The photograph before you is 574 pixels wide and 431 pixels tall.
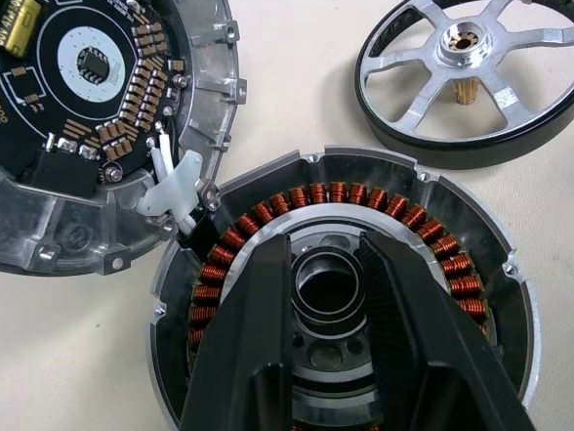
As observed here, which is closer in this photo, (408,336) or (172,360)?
(408,336)

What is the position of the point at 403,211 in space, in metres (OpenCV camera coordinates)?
(0.034, -0.001, 0.111)

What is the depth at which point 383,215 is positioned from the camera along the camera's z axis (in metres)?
0.109

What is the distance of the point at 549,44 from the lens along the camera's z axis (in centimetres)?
12.4

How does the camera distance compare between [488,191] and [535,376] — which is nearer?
[535,376]

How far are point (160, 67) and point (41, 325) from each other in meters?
0.100

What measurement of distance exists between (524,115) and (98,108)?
123 mm

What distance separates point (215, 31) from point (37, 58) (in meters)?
0.049

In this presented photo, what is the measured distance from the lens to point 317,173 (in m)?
0.121

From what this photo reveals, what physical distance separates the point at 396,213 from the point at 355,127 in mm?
64

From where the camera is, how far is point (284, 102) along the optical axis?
176 mm

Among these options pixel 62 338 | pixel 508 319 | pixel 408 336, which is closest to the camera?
pixel 408 336

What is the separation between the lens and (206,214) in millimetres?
115

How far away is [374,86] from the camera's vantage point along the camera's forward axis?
16.9cm

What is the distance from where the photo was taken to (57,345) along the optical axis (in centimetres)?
13.1

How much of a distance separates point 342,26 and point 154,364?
0.181 m

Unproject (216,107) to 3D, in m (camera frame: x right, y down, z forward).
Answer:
(-0.021, -0.032, 0.116)

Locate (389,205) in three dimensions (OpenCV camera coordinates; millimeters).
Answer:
(29, -3, 111)

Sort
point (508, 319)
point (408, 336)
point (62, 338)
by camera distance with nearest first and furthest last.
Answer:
1. point (408, 336)
2. point (508, 319)
3. point (62, 338)

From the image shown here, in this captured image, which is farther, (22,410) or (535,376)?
(22,410)

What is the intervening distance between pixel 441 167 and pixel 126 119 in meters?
0.105

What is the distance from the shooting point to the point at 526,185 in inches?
5.30

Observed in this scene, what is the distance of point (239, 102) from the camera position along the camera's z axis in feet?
0.395
